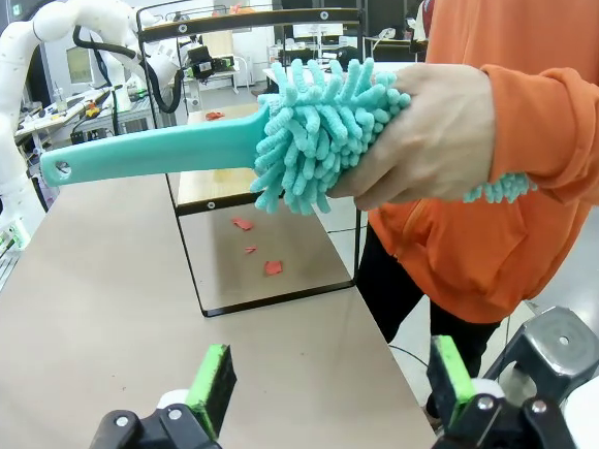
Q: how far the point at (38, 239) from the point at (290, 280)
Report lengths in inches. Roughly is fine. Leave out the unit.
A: 22
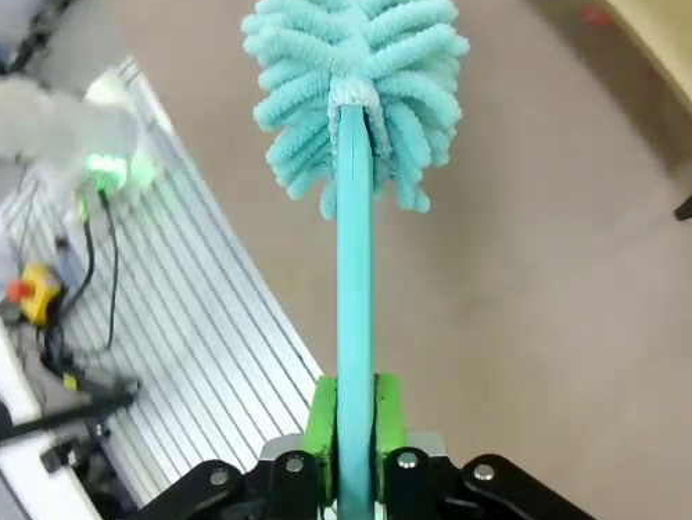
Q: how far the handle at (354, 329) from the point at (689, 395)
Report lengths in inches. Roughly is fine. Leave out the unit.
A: 19
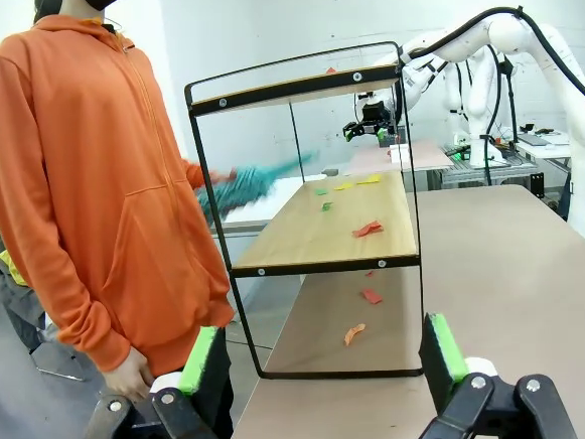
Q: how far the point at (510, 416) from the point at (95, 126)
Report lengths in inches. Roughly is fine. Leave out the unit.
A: 23
